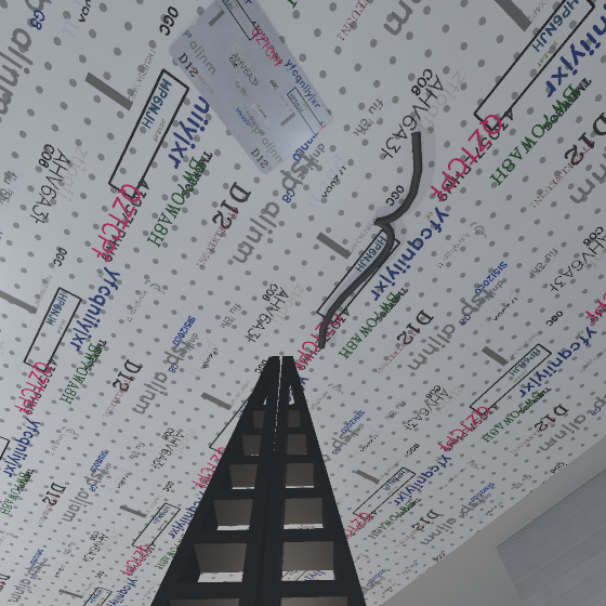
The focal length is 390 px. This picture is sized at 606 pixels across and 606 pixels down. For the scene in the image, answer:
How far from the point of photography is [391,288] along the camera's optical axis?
0.288 metres

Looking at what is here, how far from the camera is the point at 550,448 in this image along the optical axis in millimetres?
364

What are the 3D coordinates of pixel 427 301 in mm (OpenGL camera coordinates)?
(94, 1, -293)

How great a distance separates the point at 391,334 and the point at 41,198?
262 millimetres

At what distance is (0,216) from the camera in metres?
0.256

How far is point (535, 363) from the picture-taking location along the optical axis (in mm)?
321

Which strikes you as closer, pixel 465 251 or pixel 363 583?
pixel 465 251

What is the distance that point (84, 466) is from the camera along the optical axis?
1.167 ft

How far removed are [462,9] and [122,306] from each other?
28.6cm

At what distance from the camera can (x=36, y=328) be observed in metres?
0.293

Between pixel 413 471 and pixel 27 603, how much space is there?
46.5 cm

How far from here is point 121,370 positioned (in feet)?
1.022

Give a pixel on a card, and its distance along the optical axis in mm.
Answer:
(250, 81), 227 mm

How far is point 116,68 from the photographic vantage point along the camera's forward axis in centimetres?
22.2

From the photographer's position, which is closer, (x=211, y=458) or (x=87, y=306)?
(x=87, y=306)

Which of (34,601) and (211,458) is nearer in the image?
(211,458)

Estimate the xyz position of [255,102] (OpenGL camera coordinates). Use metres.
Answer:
(-0.028, 0.120, -0.231)

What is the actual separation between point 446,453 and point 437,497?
0.194 feet
